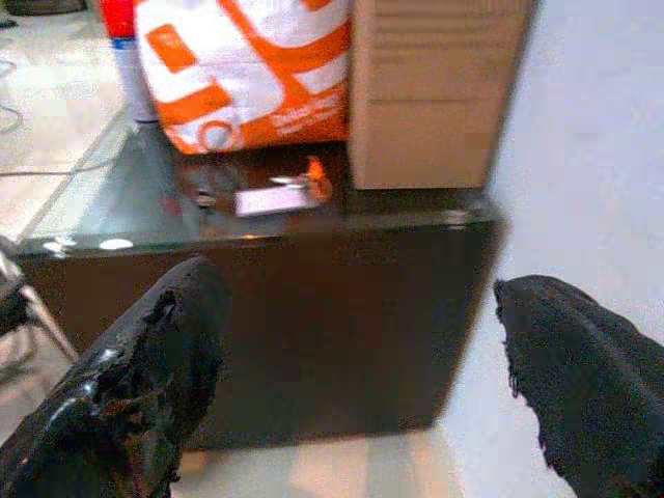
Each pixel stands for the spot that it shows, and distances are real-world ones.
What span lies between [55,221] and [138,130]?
0.256 metres

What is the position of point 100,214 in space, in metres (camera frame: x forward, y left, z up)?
(0.529, 0.292, 0.036)

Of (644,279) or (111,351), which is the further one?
(644,279)

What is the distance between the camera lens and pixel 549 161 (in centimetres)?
43.0

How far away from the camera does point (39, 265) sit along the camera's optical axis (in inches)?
18.33

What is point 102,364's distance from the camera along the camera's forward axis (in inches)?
2.53

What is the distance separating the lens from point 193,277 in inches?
3.40

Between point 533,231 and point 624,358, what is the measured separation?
0.438 meters

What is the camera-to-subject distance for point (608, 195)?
356 millimetres

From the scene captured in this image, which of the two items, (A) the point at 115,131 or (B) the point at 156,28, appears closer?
(B) the point at 156,28

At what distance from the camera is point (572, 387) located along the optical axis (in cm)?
7.6

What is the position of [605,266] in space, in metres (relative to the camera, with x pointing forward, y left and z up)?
(0.364, -0.237, -0.020)

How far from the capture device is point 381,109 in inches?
18.86

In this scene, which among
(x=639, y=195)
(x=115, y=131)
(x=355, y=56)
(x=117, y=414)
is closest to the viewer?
(x=117, y=414)

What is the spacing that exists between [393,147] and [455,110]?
0.268 ft

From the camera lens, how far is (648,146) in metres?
0.314

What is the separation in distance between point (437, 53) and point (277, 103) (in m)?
0.235

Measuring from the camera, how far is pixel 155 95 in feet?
1.978

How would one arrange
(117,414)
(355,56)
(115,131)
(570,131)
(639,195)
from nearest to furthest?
(117,414), (639,195), (570,131), (355,56), (115,131)

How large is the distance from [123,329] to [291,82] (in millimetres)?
550

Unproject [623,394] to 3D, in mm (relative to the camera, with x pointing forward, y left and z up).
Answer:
(64, -45, -23)

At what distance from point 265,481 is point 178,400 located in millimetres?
873
